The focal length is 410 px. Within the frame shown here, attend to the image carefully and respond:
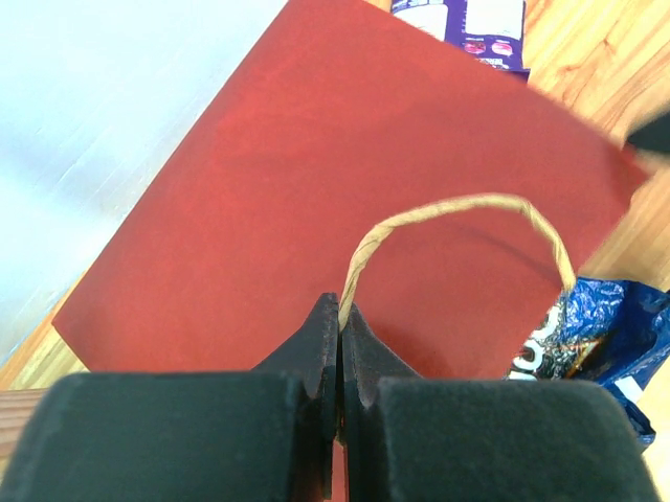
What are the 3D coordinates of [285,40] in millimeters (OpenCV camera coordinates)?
(-37, -141, 267)

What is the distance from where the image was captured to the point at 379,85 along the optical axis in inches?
9.62

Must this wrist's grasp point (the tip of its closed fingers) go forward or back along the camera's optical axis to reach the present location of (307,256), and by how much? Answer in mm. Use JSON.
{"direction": "forward", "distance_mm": 75}

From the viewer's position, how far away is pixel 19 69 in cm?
28.1

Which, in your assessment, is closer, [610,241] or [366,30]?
[366,30]

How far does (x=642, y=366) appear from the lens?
0.26 meters

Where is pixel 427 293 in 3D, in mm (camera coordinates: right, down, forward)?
(41, 18, 196)

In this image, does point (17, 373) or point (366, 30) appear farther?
point (17, 373)

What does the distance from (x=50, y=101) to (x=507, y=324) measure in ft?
1.16

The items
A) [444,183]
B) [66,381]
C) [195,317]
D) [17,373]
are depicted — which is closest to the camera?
[66,381]

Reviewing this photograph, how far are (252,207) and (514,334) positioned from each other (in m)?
0.16

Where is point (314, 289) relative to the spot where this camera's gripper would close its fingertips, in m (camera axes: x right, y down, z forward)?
(-0.014, 0.000, 0.069)

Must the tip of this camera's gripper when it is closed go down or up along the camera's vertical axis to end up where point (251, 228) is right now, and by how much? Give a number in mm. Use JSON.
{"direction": "up", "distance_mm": 34}

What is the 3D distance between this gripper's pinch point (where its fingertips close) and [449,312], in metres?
0.07

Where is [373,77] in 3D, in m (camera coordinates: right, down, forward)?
(0.019, -0.107, 0.247)

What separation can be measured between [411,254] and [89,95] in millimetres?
298

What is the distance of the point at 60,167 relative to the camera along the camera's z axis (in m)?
0.34

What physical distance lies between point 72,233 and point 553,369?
0.44m

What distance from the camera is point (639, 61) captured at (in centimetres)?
35.0

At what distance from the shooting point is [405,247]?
0.20 m

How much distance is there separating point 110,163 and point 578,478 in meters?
0.43

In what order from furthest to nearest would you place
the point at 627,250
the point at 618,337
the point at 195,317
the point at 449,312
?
the point at 627,250 > the point at 618,337 > the point at 195,317 > the point at 449,312

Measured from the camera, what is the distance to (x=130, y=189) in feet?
1.35

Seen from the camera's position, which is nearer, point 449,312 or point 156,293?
point 449,312

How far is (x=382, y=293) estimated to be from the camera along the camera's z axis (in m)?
0.20

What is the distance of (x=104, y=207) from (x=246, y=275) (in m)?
0.25

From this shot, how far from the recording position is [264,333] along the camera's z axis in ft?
0.74
